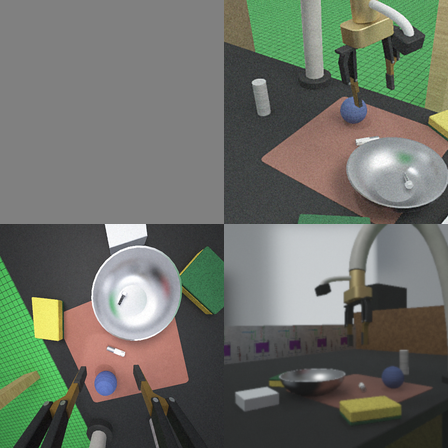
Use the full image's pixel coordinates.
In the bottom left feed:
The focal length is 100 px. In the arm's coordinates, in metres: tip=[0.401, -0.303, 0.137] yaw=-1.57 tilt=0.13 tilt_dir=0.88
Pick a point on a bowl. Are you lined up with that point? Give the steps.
Bowl: pixel (143, 289)
Going straight down, the gripper lands at: (114, 344)
Error right in the image ≈ 0.069 m
Error up in the image ≈ 0.136 m
Image right, in the arm's axes = (cos(yaw), sin(yaw)) = (cos(-1.57), sin(-1.57)) = (0.001, -1.000)
Image up, in the arm's axes = (-sin(yaw), cos(yaw)) = (1.000, 0.001)
Move = error right × image right + error up × image up = 0.069 × (0.001, -1.000) + 0.136 × (1.000, 0.001) = (0.136, -0.069) m
Goal = tip + move = (0.401, -0.303) + (0.136, -0.069) = (0.537, -0.372) m
Distance to move = √(0.136² + (-0.069)²) = 0.153 m
Lined up (within 0.02 m)? 0.153 ≥ 0.02, so no
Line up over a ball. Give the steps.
Ball: pixel (105, 383)
Going straight down, the gripper lands at: (114, 344)
Error right in the image ≈ -0.019 m
Error up in the image ≈ -0.081 m
Image right, in the arm's axes = (cos(yaw), sin(yaw)) = (cos(-1.57), sin(-1.57)) = (0.001, -1.000)
Image up, in the arm's axes = (-sin(yaw), cos(yaw)) = (1.000, 0.001)
Move = error right × image right + error up × image up = -0.019 × (0.001, -1.000) + (-0.081) × (1.000, 0.001) = (-0.081, 0.019) m
Goal = tip + move = (0.401, -0.303) + (-0.081, 0.019) = (0.320, -0.284) m
Distance to move = √((-0.081)² + 0.019²) = 0.083 m
Already lined up (within 0.02 m)? 0.083 ≥ 0.02, so no
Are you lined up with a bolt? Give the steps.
Bolt: pixel (122, 297)
Going straight down, the gripper lands at: (114, 344)
Error right in the image ≈ 0.021 m
Error up in the image ≈ 0.119 m
Image right, in the arm's axes = (cos(yaw), sin(yaw)) = (cos(-1.57), sin(-1.57)) = (0.001, -1.000)
Image up, in the arm's axes = (-sin(yaw), cos(yaw)) = (1.000, 0.001)
Move = error right × image right + error up × image up = 0.021 × (0.001, -1.000) + 0.119 × (1.000, 0.001) = (0.119, -0.021) m
Goal = tip + move = (0.401, -0.303) + (0.119, -0.021) = (0.520, -0.324) m
Distance to move = √(0.119² + (-0.021)²) = 0.121 m
Lined up (within 0.02 m)? 0.121 ≥ 0.02, so no
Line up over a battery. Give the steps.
Battery: pixel (115, 350)
Going straight down, the gripper lands at: (114, 344)
Error right in the image ≈ 0.004 m
Error up in the image ≈ -0.014 m
Image right, in the arm's axes = (cos(yaw), sin(yaw)) = (cos(-1.57), sin(-1.57)) = (0.001, -1.000)
Image up, in the arm's axes = (-sin(yaw), cos(yaw)) = (1.000, 0.001)
Move = error right × image right + error up × image up = 0.004 × (0.001, -1.000) + (-0.014) × (1.000, 0.001) = (-0.014, -0.004) m
Goal = tip + move = (0.401, -0.303) + (-0.014, -0.004) = (0.387, -0.307) m
Distance to move = √((-0.014)² + (-0.004)²) = 0.015 m
Already lined up (within 0.02 m)? 0.015 < 0.02, so yes
